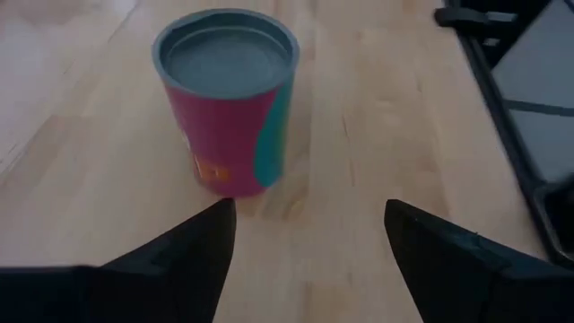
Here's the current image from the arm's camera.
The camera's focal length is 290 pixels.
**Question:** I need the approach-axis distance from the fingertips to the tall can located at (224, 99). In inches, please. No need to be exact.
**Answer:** Looks like 1in.

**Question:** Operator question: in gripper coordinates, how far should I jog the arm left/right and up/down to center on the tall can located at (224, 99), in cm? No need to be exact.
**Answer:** Go 4cm to the left and 4cm up.

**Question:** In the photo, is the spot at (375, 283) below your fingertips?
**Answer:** Yes.

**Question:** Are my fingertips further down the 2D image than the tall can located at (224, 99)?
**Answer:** Yes.

